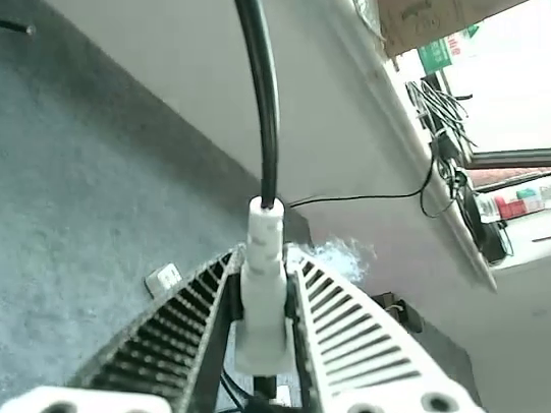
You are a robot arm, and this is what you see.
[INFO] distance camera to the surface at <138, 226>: 18.3 in
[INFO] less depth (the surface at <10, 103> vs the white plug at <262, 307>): the white plug at <262, 307>
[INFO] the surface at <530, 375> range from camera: 47.2 in
